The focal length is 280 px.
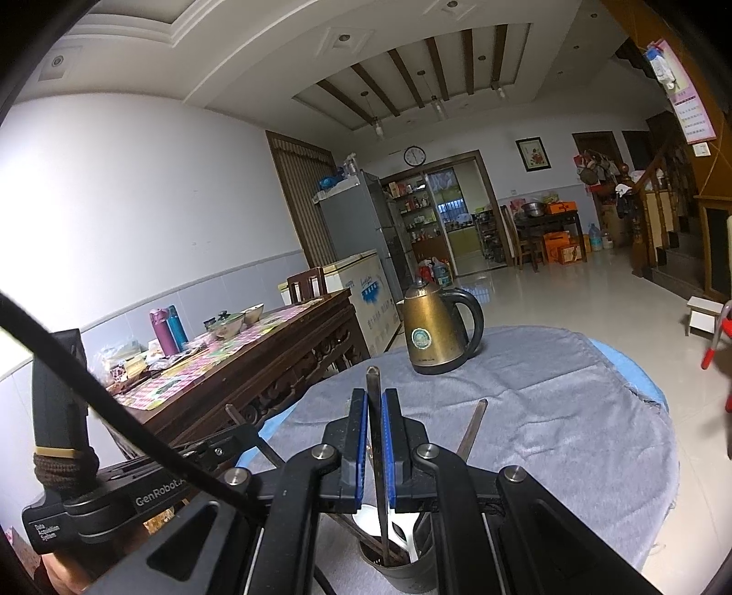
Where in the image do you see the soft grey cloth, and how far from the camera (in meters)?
(549,412), 0.395 meters

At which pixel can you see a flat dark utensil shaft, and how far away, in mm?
(373,389), 124 mm

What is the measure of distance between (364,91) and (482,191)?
8.888 feet

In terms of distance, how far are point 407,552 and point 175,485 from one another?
0.241 m

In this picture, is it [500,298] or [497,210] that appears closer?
[500,298]

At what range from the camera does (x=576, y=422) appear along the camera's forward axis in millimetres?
343

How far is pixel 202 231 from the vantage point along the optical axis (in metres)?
1.633

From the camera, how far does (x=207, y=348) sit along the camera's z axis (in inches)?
35.51

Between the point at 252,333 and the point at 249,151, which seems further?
the point at 249,151

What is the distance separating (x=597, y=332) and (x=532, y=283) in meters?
1.565

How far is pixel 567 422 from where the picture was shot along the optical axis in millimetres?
353

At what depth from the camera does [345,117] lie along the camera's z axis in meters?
3.072

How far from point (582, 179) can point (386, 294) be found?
4004mm

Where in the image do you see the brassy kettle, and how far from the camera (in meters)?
(435, 334), 0.652 meters

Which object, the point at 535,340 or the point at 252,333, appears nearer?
the point at 535,340

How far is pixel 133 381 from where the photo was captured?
31.40 inches

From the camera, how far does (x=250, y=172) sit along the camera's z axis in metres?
2.152

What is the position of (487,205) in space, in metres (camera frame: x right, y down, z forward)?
(2.043, -2.050, 4.333)

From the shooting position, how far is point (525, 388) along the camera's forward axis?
19.08 inches

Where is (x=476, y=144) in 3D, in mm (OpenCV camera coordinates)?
(1755, -2964, 3755)
